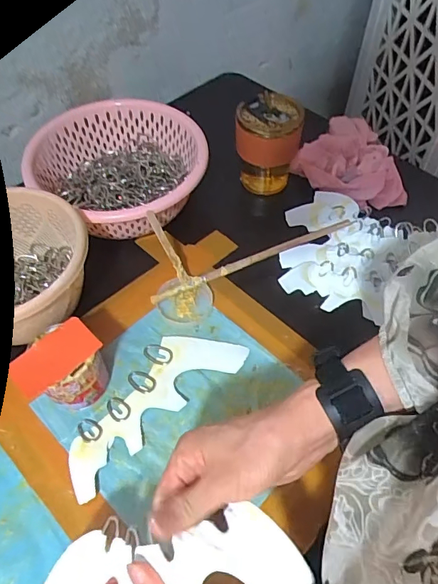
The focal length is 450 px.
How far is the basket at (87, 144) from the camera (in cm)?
59.6
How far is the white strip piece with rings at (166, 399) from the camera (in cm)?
46.9
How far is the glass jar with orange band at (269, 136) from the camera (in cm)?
60.5
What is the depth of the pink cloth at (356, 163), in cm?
63.7
